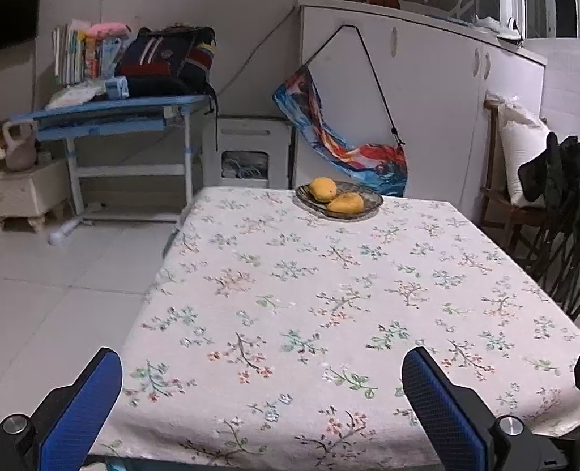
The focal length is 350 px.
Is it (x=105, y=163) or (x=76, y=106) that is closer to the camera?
(x=76, y=106)

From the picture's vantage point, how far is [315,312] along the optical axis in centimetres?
33.4

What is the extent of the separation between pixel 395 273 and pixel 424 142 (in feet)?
3.849

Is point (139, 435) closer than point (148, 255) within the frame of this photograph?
Yes

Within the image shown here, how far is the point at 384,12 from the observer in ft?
3.815

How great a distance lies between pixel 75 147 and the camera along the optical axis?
1407 millimetres

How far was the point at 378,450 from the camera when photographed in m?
0.212

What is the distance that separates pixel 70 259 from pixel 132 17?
1.175 metres

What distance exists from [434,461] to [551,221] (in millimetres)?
1194

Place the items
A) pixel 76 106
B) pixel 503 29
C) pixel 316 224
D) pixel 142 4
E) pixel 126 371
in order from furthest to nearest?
pixel 142 4 → pixel 503 29 → pixel 76 106 → pixel 316 224 → pixel 126 371

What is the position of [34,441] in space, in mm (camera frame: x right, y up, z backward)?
(-56, -46, -52)

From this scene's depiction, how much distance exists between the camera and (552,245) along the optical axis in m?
1.154

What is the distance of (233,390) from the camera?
0.233 meters

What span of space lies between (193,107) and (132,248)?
2.002 ft

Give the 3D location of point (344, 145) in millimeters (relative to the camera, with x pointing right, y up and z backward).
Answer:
(222, 366, -1376)

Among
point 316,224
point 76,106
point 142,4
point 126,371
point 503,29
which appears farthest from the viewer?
point 142,4

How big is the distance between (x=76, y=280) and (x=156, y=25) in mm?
1207

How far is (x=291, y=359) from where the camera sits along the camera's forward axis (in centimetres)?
27.1

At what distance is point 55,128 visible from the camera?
1092 millimetres

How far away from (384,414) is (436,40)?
1474 millimetres

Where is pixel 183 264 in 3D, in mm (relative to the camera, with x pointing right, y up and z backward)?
(-123, -33, -391)

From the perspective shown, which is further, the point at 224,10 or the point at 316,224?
the point at 224,10

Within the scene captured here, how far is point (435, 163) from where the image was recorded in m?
1.439
